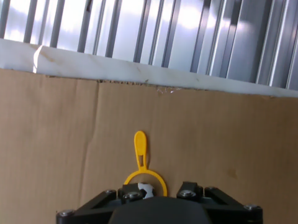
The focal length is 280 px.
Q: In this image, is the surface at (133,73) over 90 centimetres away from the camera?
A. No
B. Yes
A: A
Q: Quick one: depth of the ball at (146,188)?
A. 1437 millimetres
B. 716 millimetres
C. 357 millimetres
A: C
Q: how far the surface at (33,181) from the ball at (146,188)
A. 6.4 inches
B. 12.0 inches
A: A
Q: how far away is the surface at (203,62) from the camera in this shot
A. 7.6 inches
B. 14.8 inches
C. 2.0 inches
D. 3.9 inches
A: B
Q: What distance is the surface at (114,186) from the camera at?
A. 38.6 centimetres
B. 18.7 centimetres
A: A
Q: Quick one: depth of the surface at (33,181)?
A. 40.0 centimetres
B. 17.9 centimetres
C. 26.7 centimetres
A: A
